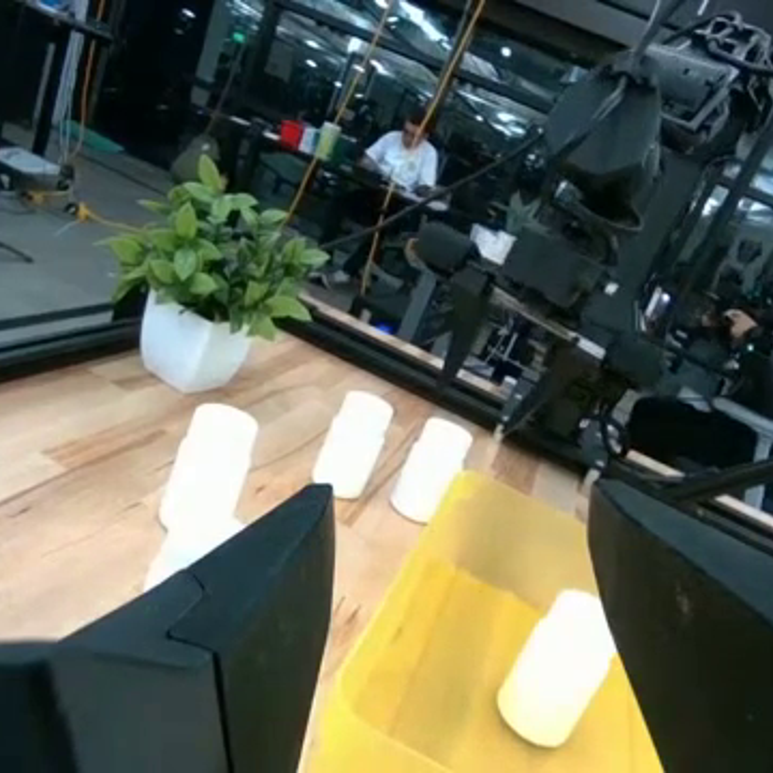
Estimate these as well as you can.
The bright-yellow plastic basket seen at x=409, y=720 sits 25.9 cm from the gripper's fingertips.
